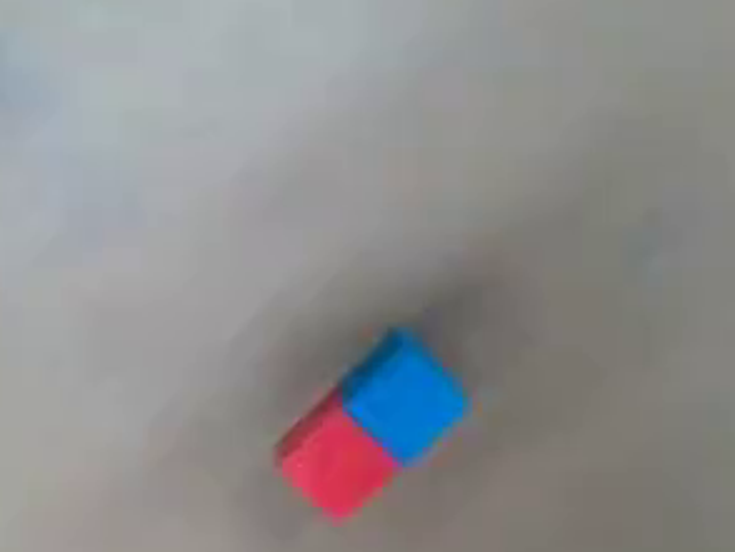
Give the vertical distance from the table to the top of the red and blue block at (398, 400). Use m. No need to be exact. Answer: 0.04
